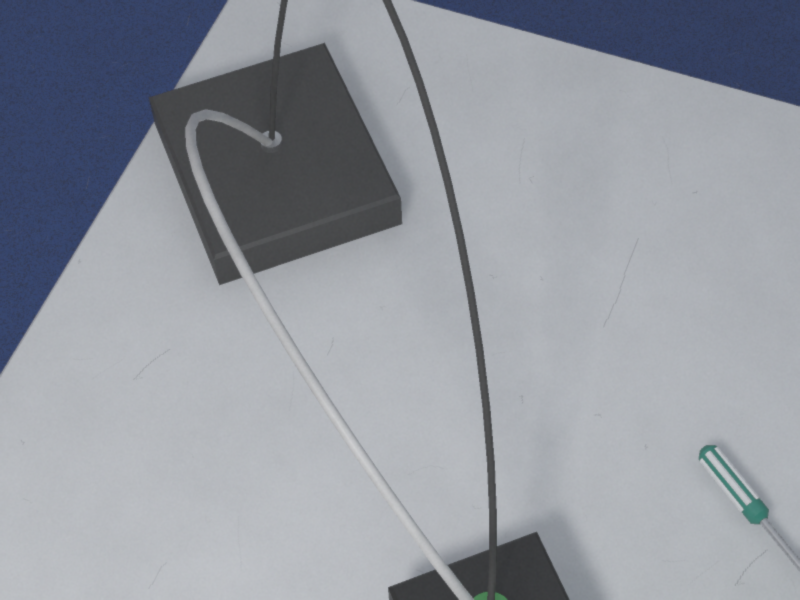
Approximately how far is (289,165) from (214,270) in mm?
76

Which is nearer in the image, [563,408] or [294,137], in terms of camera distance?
[563,408]

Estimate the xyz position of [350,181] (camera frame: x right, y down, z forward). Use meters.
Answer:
(-0.029, -0.069, 0.975)

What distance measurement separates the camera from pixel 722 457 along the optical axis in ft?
2.919

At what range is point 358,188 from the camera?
38.28 inches

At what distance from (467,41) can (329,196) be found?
16.8cm

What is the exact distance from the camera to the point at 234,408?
929 millimetres

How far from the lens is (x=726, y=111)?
1034 millimetres

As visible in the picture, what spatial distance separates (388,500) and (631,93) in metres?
0.424

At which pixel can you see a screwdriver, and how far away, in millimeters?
(742,495), 877 millimeters

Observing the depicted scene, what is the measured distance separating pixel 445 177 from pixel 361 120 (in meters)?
0.252

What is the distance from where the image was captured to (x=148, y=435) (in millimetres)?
921

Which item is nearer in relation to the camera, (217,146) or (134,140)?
(217,146)

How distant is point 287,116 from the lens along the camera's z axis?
1.003 meters

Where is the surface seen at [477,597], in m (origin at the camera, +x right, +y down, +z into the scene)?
(0.037, 0.142, 0.806)

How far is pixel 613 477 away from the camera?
0.899 meters

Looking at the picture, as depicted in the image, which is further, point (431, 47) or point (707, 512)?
point (431, 47)

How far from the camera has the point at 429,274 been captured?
0.974 m
